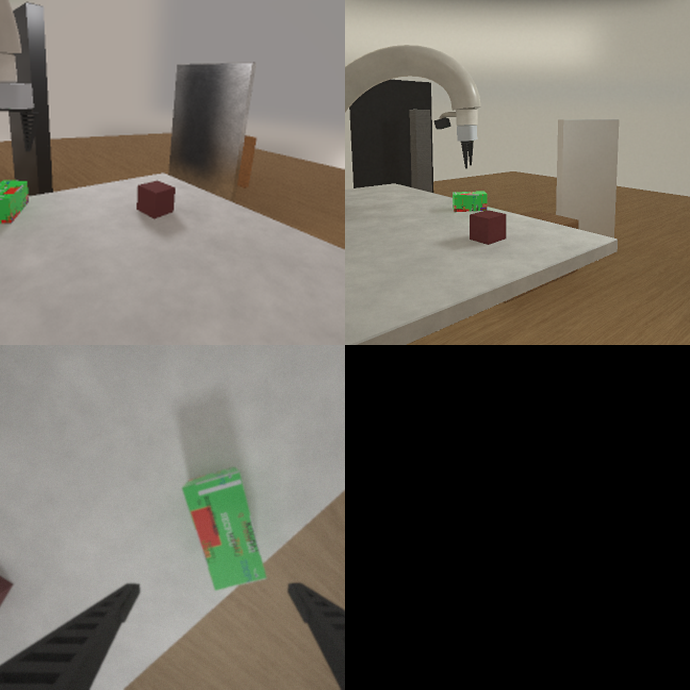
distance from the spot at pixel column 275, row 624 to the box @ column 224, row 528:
110 cm
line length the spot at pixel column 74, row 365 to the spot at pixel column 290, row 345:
18 cm
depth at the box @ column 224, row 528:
18 cm
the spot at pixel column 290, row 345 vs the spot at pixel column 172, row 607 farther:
the spot at pixel column 172, row 607
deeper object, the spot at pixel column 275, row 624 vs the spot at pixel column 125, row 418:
the spot at pixel column 275, row 624
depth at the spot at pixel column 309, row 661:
108 cm
